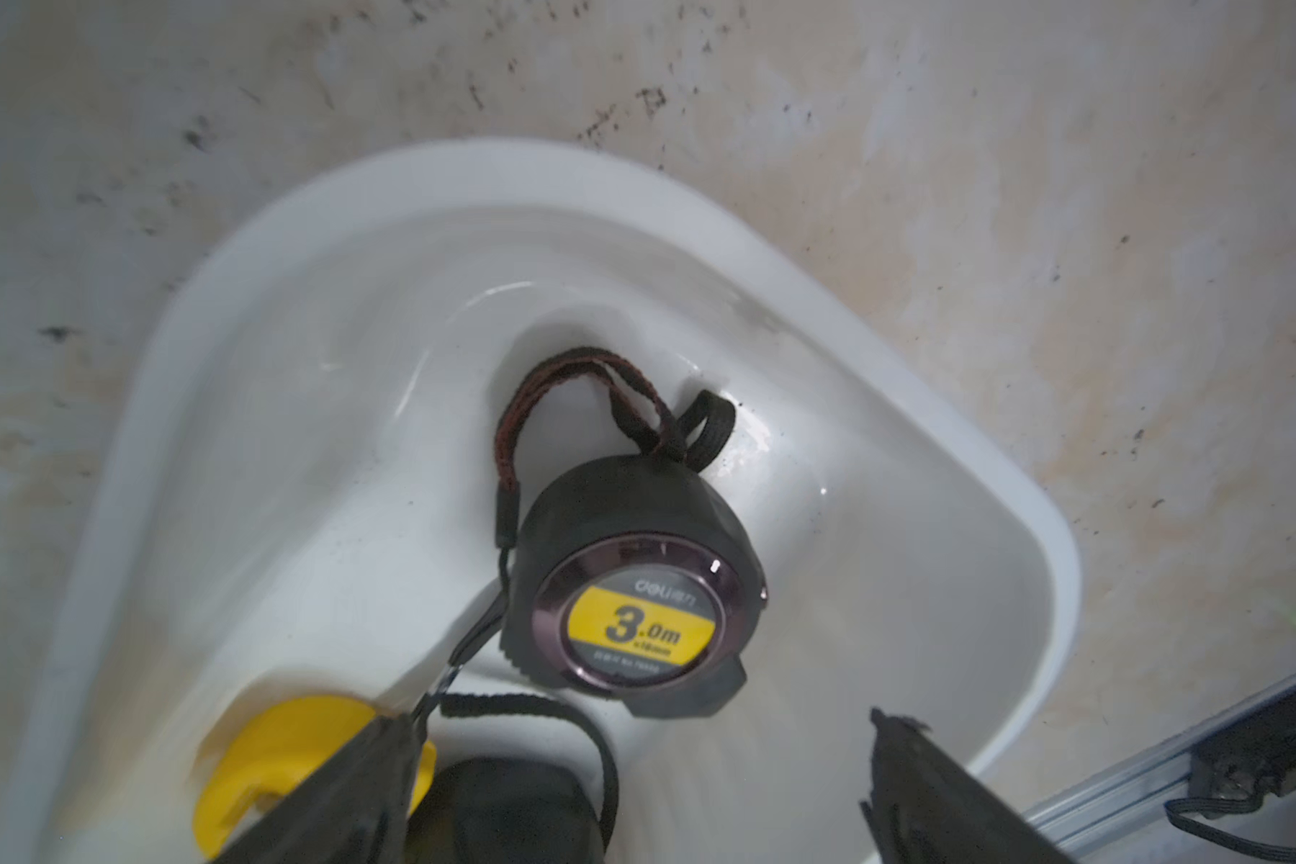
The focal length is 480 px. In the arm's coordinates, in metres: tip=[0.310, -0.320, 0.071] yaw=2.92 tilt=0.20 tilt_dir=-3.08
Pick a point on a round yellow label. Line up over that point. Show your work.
Round yellow label: at (632, 599)
Where the gripper would land: (610, 665)
Offset right in the picture ≈ 0.005 m
Offset up in the picture ≈ 0.018 m
Picture right, in the arm's axes = (cos(yaw), sin(yaw)) = (cos(2.92), sin(2.92)) = (-0.976, 0.220)
Picture up, in the arm's axes = (-sin(yaw), cos(yaw)) = (-0.220, -0.976)
Move = offset right × picture right + offset up × picture up = 0.005 × (-0.976, 0.220) + 0.018 × (-0.220, -0.976) = (-0.009, -0.016) m
New position = tip + move = (0.310, -0.320) + (-0.009, -0.016) = (0.301, -0.336) m
Distance to move = √((-0.009)² + (-0.016)²) = 0.018 m
Lined up to begin with (within 0.02 m)? 0.018 < 0.02, so yes
